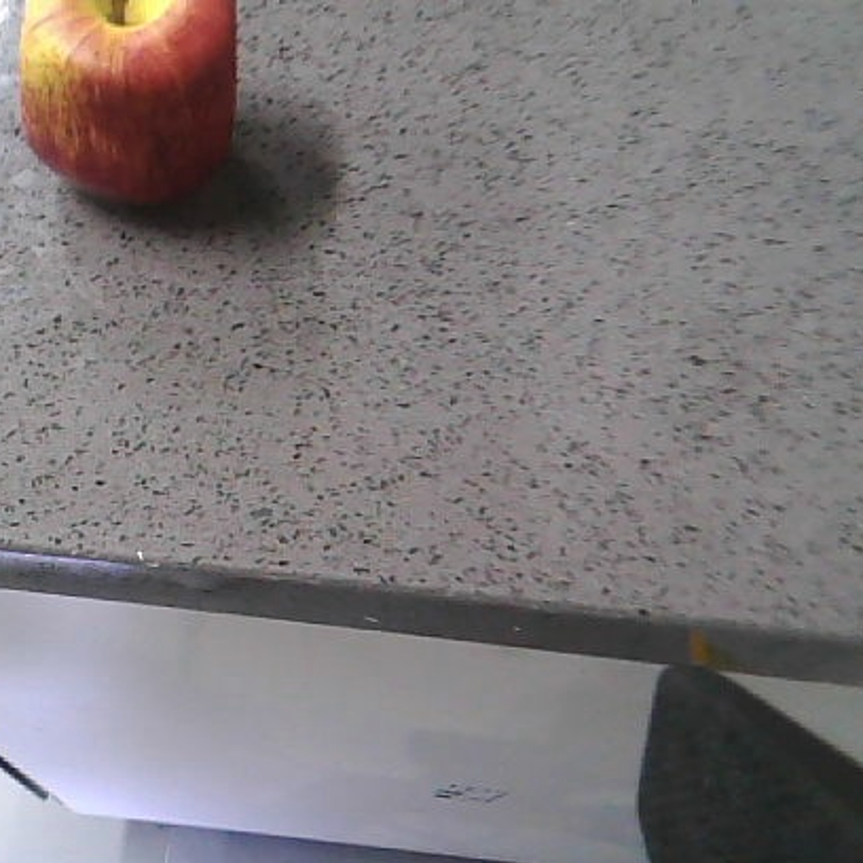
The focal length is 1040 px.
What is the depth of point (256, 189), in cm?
34.8
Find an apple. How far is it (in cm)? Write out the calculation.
Pixel: (132, 98)
Edge pixels: (20, 102), (235, 102)
Span in the image = 235 - 20 = 215 px
True span ≈ 6.4 cm
Distance from the camera = focal length × true span / span in the image = 1040 × 6.4 / 215 = 31.0 cm
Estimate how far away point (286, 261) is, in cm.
33.6
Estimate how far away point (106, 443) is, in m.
0.31
